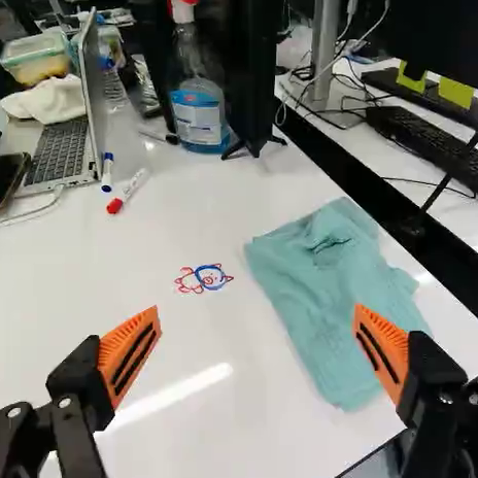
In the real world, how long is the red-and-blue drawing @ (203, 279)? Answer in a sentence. It's about 8.1 centimetres long.
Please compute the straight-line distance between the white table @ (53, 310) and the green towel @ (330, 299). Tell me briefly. Approximately 36.2 centimetres.
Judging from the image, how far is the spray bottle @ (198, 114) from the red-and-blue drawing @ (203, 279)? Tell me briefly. Approximately 33.7 centimetres.
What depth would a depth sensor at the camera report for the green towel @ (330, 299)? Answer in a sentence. The camera is 30.9 centimetres from the green towel @ (330, 299).
